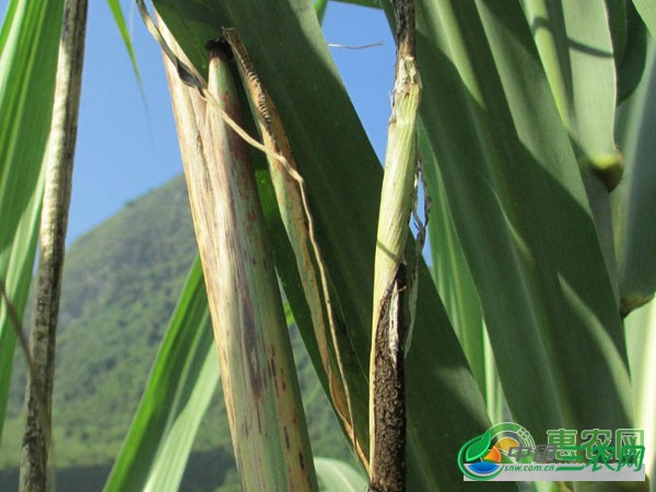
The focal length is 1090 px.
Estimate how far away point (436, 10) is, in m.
0.724
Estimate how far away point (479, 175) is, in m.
0.712
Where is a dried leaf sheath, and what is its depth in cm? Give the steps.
Pixel: (302, 238)
Edges: (236, 32), (364, 461)
Apparent span = sqrt((364 - 236)^2 + (461 - 32)^2) = 448 px
True span: about 26.0 cm
Distance from the camera = focal length * true span / apparent span = 1090 * 26.0 / 448 = 63.3 cm
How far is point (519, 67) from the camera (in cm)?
73.7
